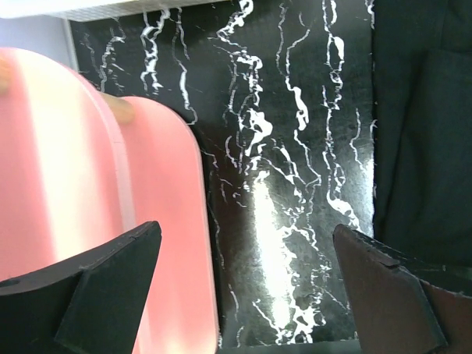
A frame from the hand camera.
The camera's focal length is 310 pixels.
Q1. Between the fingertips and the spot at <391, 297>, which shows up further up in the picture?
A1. The fingertips.

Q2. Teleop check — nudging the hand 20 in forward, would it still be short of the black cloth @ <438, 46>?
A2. No.

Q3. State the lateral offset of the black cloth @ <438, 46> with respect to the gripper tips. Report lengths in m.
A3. Right: 0.210 m.

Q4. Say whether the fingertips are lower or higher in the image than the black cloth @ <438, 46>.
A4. Lower.

